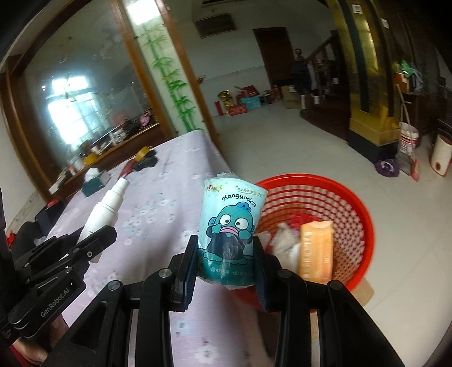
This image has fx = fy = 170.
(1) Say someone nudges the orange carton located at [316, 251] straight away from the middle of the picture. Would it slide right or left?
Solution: right
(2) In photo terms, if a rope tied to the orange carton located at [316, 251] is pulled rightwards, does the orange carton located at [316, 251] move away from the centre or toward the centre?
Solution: away from the centre
